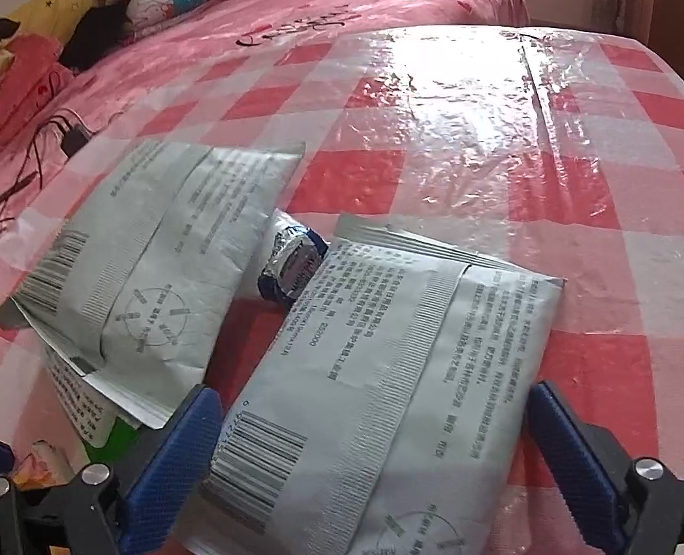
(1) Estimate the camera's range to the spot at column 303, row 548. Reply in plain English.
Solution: The spot at column 303, row 548 lies at roughly 8.7cm from the camera.
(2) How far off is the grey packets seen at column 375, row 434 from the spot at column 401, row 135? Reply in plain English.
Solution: The distance separating the spot at column 401, row 135 and the grey packets seen at column 375, row 434 is roughly 18.4cm.
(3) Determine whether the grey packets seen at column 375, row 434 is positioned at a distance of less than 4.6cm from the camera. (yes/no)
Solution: no
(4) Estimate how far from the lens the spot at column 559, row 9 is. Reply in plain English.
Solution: From the lens, the spot at column 559, row 9 is about 171.1cm away.
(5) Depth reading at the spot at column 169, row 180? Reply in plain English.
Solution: The camera depth at the spot at column 169, row 180 is 14.6cm.
